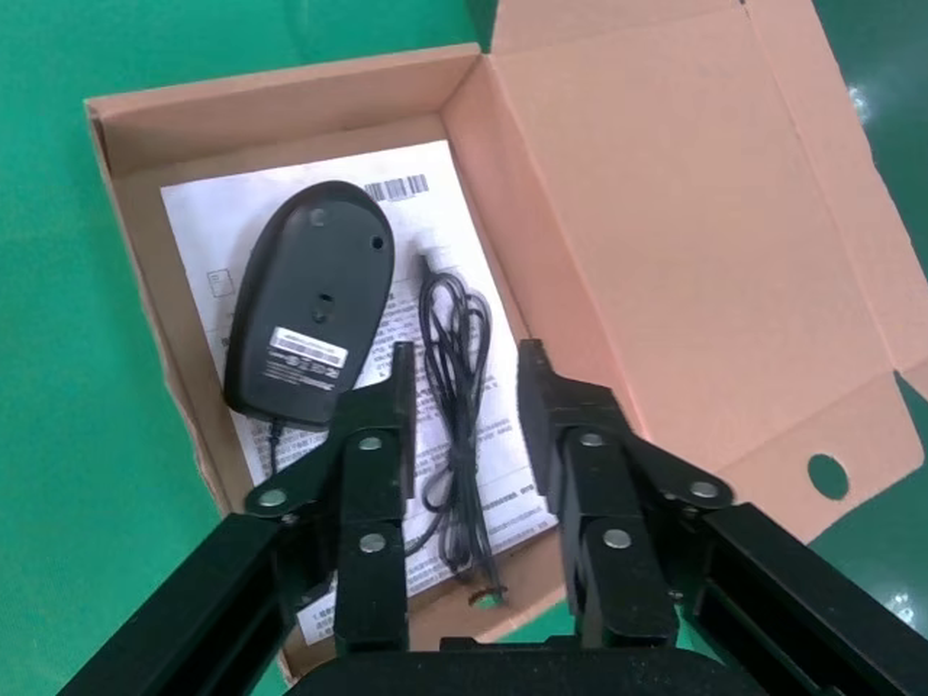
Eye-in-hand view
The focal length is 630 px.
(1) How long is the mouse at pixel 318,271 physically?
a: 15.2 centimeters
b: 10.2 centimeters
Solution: b: 10.2 centimeters
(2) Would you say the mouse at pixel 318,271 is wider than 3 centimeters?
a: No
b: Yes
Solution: b: Yes
